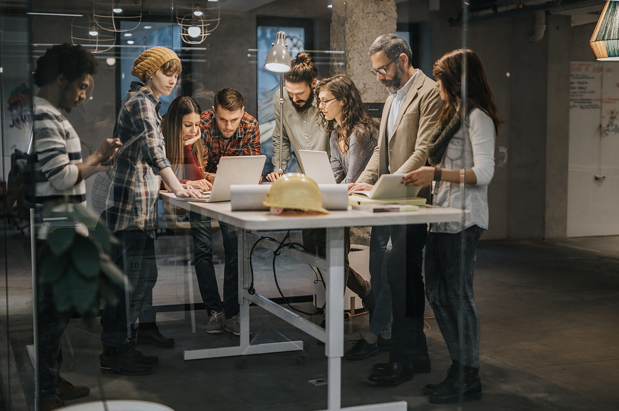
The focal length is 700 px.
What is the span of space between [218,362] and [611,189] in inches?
118

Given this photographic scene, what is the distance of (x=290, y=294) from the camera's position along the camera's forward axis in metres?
3.87

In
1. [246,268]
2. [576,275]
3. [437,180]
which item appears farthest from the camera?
[576,275]

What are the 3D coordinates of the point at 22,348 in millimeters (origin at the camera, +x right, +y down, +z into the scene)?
(-1130, 566, 2772)

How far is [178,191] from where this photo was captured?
2840 mm

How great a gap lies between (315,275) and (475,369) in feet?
3.45

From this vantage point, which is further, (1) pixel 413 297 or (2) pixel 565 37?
(2) pixel 565 37

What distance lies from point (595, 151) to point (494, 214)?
7.11 ft

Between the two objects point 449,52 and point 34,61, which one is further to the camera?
point 449,52

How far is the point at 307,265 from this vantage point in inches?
151

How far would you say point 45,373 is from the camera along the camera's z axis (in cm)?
255

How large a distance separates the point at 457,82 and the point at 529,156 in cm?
403

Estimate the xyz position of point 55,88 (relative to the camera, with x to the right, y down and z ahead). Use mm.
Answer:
(-890, -411, 2462)

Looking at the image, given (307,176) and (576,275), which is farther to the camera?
(576,275)

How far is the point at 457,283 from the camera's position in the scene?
3.05 metres

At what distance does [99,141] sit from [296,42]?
1.00 m

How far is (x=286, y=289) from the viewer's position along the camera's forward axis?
12.7 ft

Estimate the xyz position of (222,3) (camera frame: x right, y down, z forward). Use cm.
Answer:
(-35, -82, 285)

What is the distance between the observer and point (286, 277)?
3.85 meters

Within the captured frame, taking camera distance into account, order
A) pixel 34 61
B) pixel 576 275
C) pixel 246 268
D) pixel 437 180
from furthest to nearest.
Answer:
pixel 576 275 → pixel 246 268 → pixel 437 180 → pixel 34 61

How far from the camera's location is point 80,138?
252 cm

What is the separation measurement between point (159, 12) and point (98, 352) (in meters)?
1.36

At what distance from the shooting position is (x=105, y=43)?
2.60m
